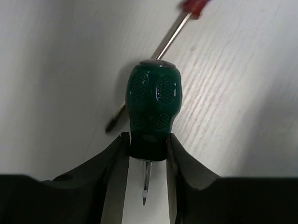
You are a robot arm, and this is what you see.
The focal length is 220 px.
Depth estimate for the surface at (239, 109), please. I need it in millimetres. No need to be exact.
about 164 mm

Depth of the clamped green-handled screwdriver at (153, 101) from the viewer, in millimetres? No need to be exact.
about 127 mm

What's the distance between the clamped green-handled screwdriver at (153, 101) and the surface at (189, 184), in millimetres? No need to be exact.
about 67 mm

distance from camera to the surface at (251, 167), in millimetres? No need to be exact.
about 171 mm

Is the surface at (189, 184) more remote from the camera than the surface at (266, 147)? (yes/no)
no

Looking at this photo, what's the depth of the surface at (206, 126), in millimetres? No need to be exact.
about 164 mm

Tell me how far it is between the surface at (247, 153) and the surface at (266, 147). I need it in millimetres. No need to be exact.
about 16 mm

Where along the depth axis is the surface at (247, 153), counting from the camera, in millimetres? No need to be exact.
about 169 mm

